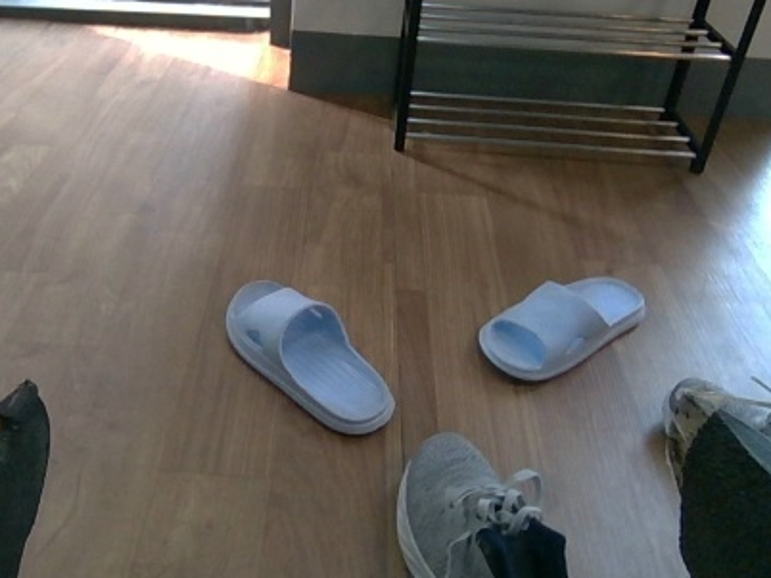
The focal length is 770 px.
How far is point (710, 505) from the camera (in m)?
0.091
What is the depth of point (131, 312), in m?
0.901
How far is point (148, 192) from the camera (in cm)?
113.1
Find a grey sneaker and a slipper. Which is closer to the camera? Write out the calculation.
Grey sneaker: pixel (486, 565), depth ≈ 51.5 cm
Slipper: pixel (290, 335), depth ≈ 78.4 cm
Compare the depths: 51.5 < 78.4
Closer: grey sneaker
